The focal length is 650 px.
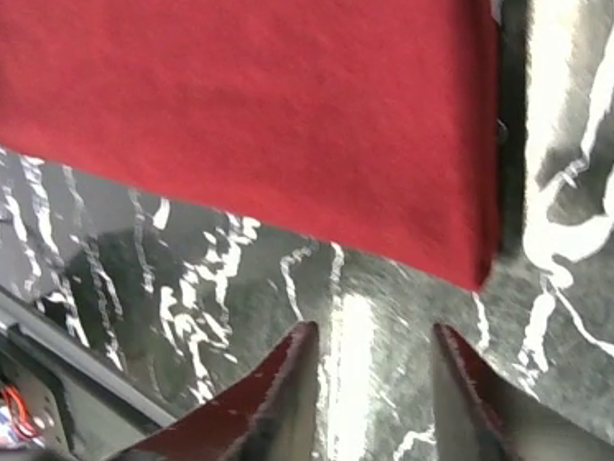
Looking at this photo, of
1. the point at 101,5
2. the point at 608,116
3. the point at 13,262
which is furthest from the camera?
the point at 13,262

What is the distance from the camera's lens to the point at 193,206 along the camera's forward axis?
279 millimetres

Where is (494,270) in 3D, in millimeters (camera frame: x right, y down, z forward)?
(56, 12, 187)

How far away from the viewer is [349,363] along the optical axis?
0.248 metres

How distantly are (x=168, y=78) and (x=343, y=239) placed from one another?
8.6 cm

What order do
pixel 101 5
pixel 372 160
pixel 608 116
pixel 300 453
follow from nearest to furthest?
1. pixel 300 453
2. pixel 608 116
3. pixel 372 160
4. pixel 101 5

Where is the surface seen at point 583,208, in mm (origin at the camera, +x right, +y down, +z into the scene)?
(72, -6, 161)

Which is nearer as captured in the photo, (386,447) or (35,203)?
(386,447)

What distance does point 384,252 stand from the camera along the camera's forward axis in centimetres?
19.6

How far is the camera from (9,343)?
494 mm

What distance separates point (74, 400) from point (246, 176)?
305mm

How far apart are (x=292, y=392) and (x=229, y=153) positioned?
4.90 inches

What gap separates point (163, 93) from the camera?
0.237 meters

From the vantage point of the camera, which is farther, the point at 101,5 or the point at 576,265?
the point at 101,5

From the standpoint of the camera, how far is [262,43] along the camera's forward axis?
20.0 cm

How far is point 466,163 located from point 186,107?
0.109 m

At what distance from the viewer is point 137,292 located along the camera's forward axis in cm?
34.1

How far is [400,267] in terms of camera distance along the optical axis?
213mm

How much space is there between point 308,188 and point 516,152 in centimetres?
6.8

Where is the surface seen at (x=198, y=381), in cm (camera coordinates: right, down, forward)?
(-5.5, 7.7, 33.4)

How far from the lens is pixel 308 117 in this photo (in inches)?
7.80

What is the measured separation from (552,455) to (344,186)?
133 millimetres
